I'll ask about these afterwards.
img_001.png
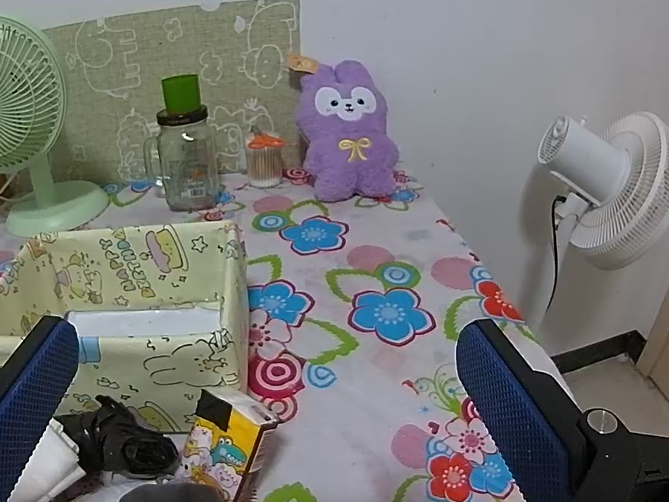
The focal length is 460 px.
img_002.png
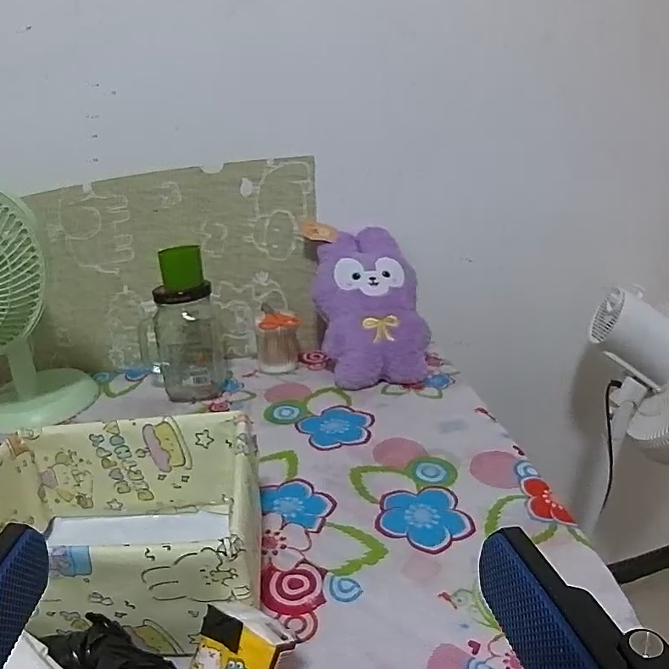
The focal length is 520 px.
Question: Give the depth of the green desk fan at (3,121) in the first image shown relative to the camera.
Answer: 19.6 inches

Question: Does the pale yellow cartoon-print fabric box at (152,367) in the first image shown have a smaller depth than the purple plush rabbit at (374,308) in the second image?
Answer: yes

